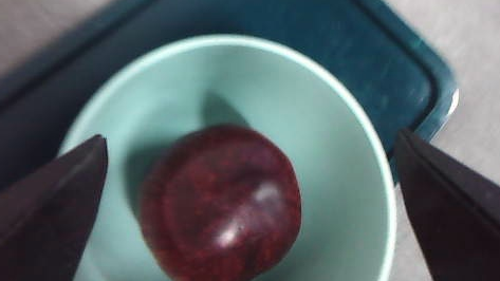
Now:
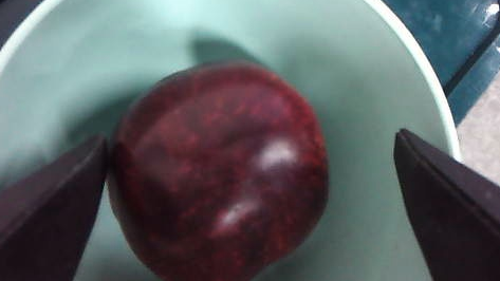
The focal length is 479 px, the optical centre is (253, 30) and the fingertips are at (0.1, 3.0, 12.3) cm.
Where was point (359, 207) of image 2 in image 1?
[323, 240]
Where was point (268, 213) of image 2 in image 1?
[261, 232]
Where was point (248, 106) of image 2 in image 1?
[249, 156]
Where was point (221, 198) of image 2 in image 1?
[230, 219]
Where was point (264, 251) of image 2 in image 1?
[257, 261]
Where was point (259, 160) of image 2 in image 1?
[256, 193]
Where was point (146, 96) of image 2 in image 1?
[180, 150]
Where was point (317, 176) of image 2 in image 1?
[294, 209]
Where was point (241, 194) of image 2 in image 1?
[244, 217]
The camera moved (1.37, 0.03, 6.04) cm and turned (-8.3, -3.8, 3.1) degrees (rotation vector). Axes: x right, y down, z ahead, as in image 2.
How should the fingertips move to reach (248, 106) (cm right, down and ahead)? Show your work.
Match in image 1: (249, 156)
Lens distortion: small
Without the rotation = (249, 156) rotated by (8.3, 3.8, -3.1) degrees = (285, 83)
Disparity in x = 285 - 248 = 37 px
Pixels from centre = 285 - 253 = 32 px
Depth = (focal length * move right - pixels from centre * move ahead) / disparity = (479 * 1.37 - 32 * 6.04) / 37 = (656.23 - 193.28) / 37 = 462.95 / 37 = 12.5 cm
Right of the camera = (x - centre x) * depth / focal length = (248 - 253) * 12.5 / 479 = -0.1 cm
Down from the camera = (y - centre y) * depth / focal length = (106 - 30) * 12.5 / 479 = 2.0 cm
From the fingertips = (right, down, depth) - fingertips = (-0.1, 2.0, 12.5) - (0.1, 3.0, 12.3) = (-0.2, -1.0, 0.2) cm
Would the fingertips close on that exact spot? maybe
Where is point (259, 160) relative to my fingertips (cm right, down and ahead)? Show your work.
Match in image 1: (256, 193)
Lens distortion: small
Without the rotation = (256, 193) rotated by (8.3, 3.8, -3.1) degrees = (294, 118)
Disparity in y = 118 - 160 = -42 px
Pixels from centre = 118 - 30 = 88 px
Depth = (focal length * move down - pixels from centre * move ahead) / disparity = (479 * 0.03 - 88 * 6.04) / (-42) = (14.37 - 531.52) / (-42) = -517.15 / (-42) = 12.3 cm
Right of the camera = (x - centre x) * depth / focal length = (259 - 253) * 12.3 / 479 = 0.2 cm
Down from the camera = (y - centre y) * depth / focal length = (160 - 30) * 12.3 / 479 = 3.3 cm
From the fingertips = (right, down, depth) - fingertips = (0.2, 3.3, 12.3) - (0.1, 3.0, 12.3) = (0.1, 0.3, 0.0) cm
Would the fingertips close on that exact spot? yes
